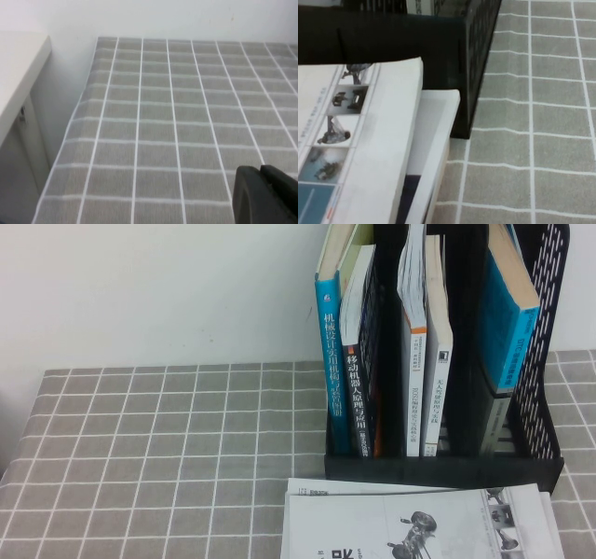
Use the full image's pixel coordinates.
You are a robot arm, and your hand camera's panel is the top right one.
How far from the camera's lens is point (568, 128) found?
1.244 feet

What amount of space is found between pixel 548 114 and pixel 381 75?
0.507 ft

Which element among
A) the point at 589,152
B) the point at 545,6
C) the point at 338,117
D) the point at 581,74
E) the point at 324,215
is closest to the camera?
the point at 324,215

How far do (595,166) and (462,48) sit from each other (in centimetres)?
13.4

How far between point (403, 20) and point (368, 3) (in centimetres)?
6.9

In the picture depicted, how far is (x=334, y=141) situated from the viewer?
27.3 cm

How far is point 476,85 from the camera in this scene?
15.19 inches

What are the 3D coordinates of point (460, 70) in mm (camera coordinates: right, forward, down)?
(9, 324, -28)

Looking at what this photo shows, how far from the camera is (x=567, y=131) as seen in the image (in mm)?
376

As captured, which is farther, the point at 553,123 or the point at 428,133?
the point at 553,123

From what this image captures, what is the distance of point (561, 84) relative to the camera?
1.408 ft

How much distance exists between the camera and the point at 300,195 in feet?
0.80

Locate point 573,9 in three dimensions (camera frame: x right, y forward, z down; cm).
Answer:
(14.7, 54.6, -11.8)

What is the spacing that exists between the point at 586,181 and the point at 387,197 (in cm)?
16.0

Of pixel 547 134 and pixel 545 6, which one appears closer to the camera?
pixel 547 134

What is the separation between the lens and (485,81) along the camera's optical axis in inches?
16.93

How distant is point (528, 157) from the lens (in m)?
0.35
